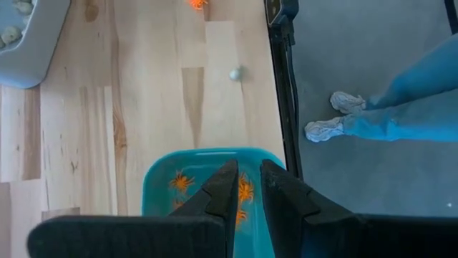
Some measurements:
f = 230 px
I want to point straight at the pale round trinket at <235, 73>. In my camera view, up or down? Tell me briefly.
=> Up, as the camera sees it.
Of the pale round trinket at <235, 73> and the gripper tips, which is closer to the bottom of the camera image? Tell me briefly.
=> The gripper tips are nearer the bottom of the camera image than the pale round trinket at <235, 73>.
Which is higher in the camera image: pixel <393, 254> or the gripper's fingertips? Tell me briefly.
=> In the camera image, the gripper's fingertips appear higher than pixel <393, 254>.
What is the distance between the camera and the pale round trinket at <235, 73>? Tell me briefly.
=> Approximately 335 mm.
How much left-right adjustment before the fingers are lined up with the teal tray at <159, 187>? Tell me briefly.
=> Roughly 93 mm left for the teal tray at <159, 187>.
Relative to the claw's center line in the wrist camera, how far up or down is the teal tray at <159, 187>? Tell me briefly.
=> Roughly 98 mm down.
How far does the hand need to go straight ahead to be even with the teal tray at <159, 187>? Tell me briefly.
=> Looks like 133 mm.
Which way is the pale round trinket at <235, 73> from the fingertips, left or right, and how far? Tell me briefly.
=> Looks like 4 mm left.
